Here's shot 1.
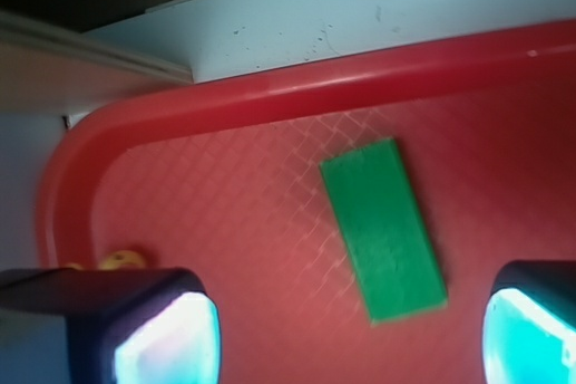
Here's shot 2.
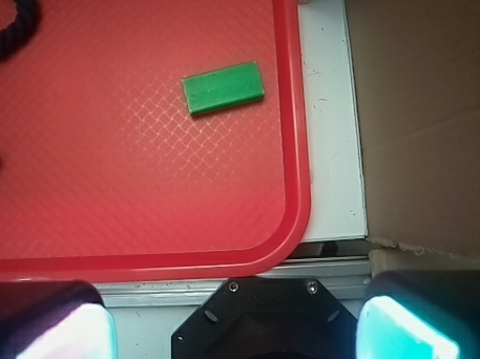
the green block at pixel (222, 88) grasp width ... 3.3 cm
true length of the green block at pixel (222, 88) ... 6.4 cm
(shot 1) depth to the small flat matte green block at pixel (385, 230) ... 13.8 cm
